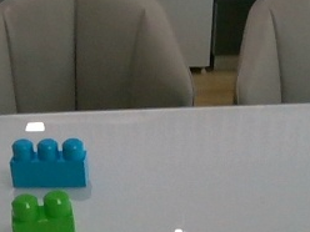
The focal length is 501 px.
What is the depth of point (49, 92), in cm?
100.8
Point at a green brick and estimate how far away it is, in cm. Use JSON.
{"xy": [45, 223], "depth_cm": 51.1}
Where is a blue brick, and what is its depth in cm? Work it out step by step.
Location: (50, 162)
Edges: (10, 164), (86, 164)
Apparent size = 86 - 10 = 76 px
Real size ~ 9.6 cm
Distance = focal length * real size / apparent size = 501 * 9.6 / 76 = 63.3 cm
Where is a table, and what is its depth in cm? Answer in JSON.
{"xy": [218, 188], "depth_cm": 63.3}
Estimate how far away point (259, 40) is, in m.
0.945
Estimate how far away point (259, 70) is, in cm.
93.2
